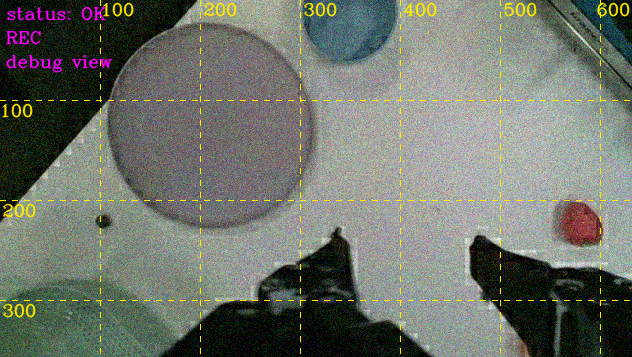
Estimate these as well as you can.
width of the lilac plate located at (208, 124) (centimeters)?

approximately 22.5 cm

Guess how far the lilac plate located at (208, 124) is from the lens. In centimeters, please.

approximately 51.6 cm

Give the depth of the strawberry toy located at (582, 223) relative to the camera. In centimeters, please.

approximately 53.7 cm

